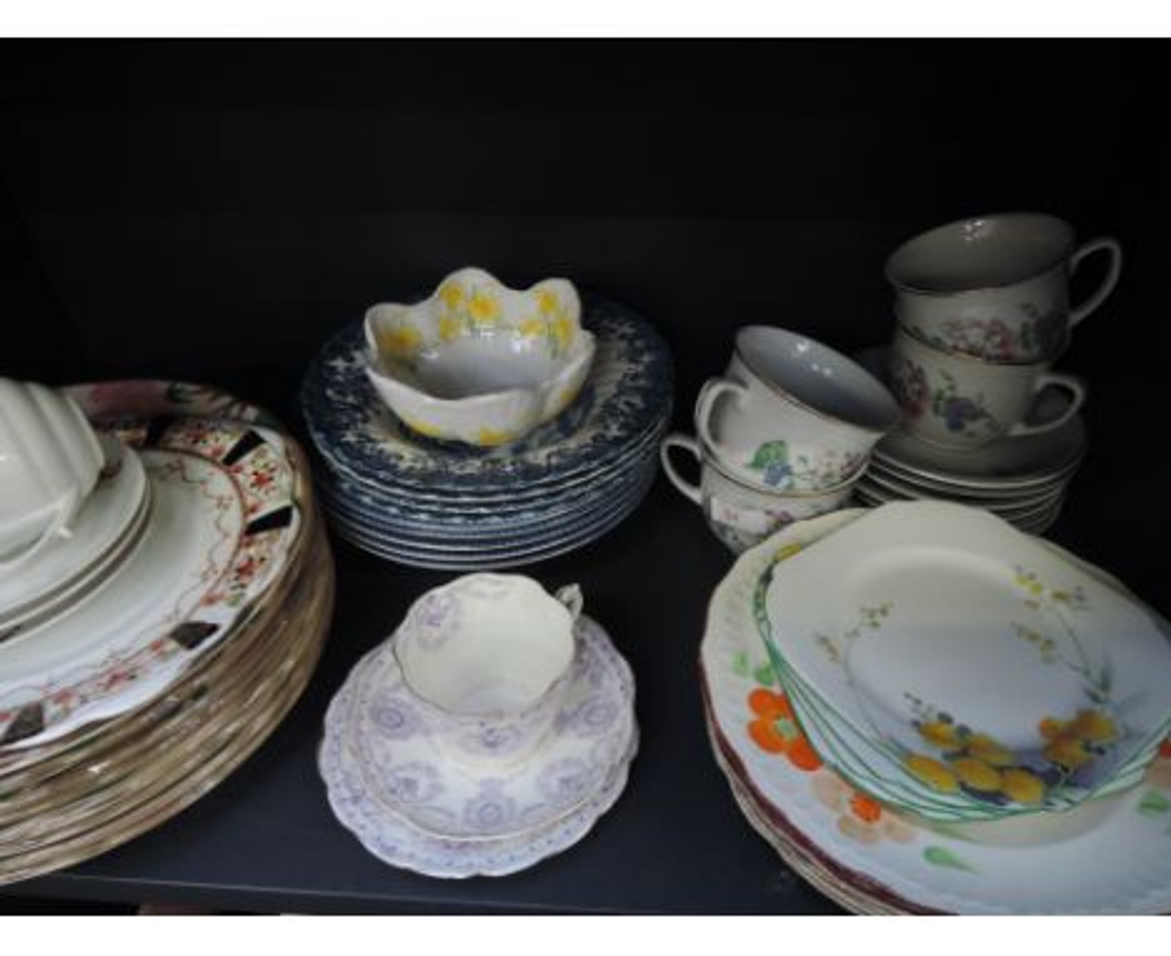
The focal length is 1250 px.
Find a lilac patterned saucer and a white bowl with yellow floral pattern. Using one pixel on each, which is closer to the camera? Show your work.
Lilac patterned saucer: pixel (449, 849), depth ≈ 60.6 cm
White bowl with yellow floral pattern: pixel (481, 359), depth ≈ 79.1 cm
Depths: 60.6 < 79.1
Closer: lilac patterned saucer
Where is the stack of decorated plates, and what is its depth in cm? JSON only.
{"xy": [491, 481], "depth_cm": 69.2}
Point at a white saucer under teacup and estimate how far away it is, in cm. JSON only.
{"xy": [484, 749], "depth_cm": 62.4}
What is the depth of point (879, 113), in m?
0.728
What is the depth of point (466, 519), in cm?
69.9
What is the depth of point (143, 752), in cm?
58.7
